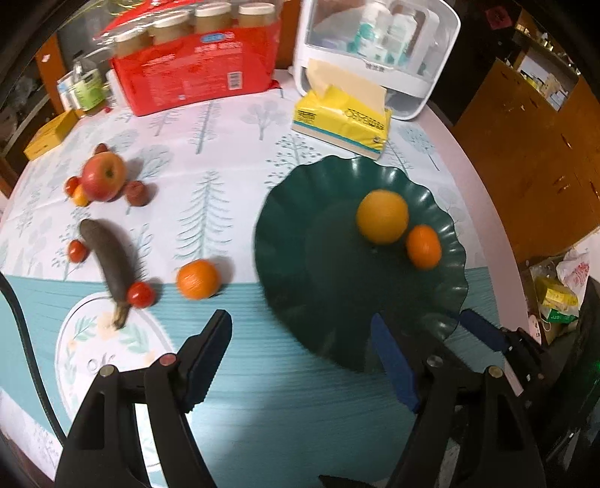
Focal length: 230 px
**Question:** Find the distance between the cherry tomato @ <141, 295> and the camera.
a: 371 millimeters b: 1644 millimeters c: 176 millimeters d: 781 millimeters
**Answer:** c

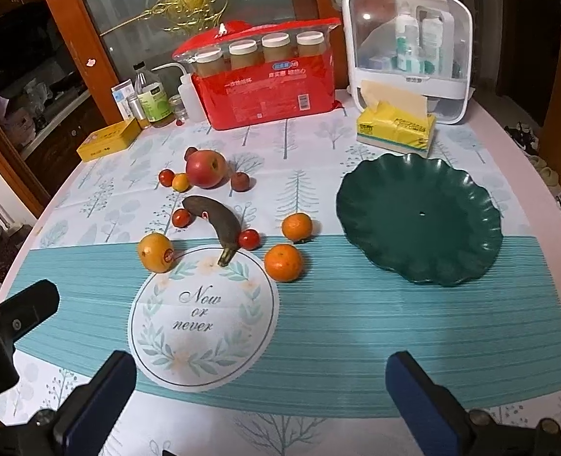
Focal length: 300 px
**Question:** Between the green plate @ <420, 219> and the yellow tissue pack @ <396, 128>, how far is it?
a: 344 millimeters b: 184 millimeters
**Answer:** b

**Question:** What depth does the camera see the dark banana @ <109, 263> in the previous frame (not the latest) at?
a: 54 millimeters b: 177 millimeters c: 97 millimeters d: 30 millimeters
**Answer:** b

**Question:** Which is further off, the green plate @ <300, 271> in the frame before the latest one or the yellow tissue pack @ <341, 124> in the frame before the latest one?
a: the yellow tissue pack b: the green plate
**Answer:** a

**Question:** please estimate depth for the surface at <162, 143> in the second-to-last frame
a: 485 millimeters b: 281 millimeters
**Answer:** b

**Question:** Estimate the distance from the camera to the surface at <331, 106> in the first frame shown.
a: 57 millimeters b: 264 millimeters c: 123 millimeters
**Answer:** b

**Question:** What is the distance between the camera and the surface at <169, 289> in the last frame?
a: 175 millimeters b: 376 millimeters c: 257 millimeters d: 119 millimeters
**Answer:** b

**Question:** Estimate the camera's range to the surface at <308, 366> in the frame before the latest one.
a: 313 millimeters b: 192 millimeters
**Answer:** b

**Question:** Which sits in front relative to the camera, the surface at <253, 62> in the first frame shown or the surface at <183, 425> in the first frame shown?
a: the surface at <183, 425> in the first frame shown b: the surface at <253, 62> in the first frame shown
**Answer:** a

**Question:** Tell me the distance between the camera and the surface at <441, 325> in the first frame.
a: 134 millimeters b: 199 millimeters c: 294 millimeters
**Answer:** b

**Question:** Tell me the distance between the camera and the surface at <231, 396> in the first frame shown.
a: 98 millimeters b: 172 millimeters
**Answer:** b

